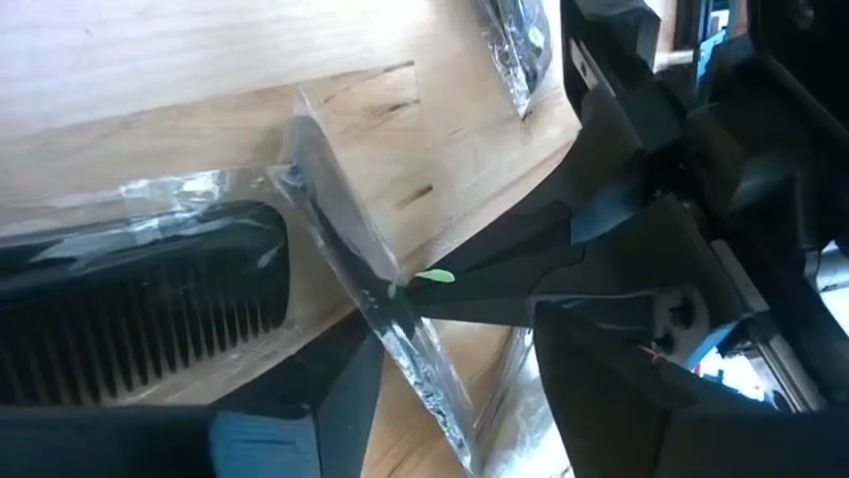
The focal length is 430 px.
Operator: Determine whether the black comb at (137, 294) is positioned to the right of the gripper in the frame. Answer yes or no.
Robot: No
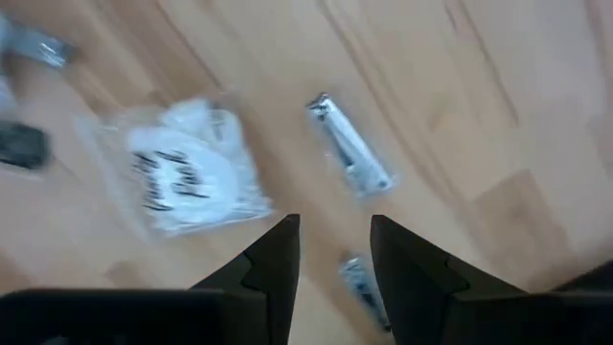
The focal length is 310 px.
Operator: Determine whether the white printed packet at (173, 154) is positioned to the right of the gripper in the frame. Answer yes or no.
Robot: No
